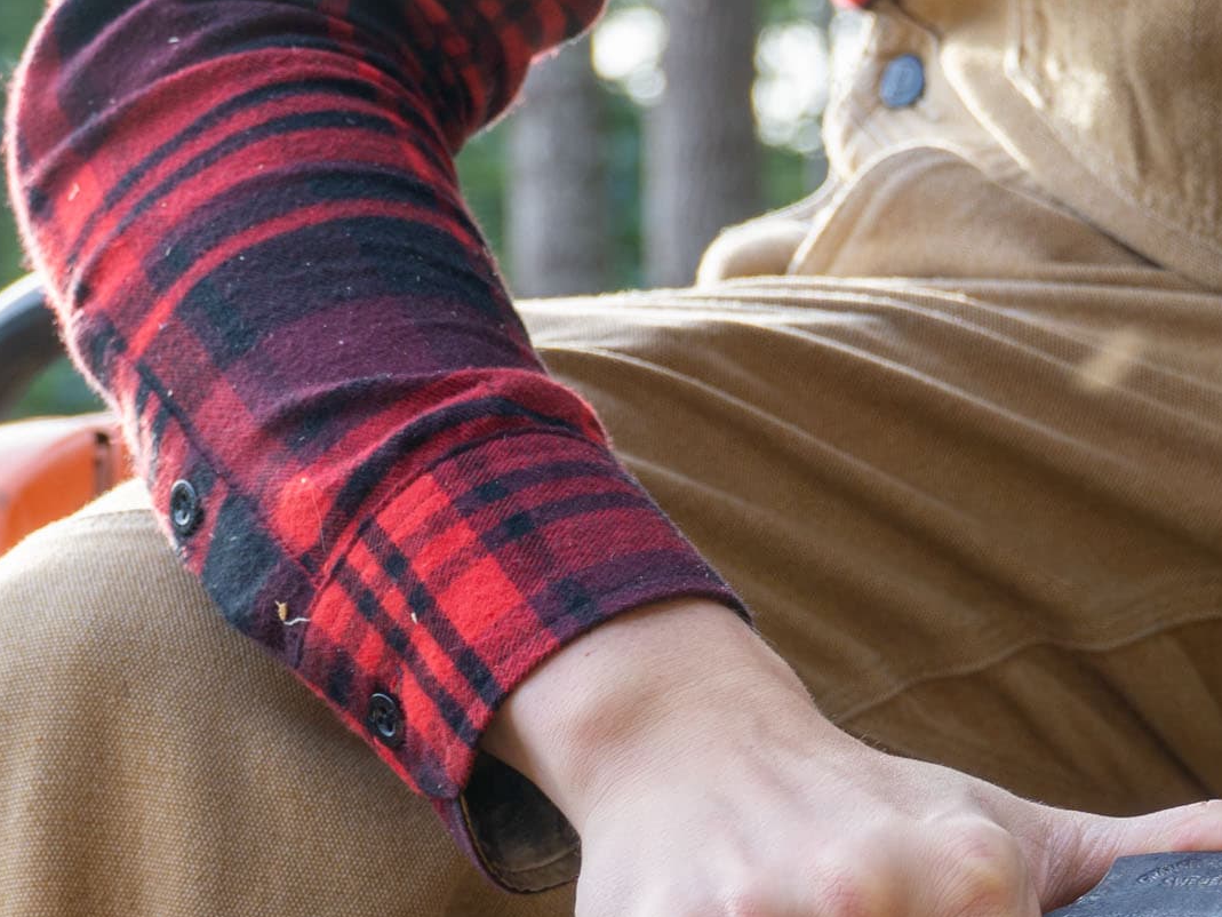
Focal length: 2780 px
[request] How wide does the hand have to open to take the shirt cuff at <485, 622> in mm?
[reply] around 92 mm
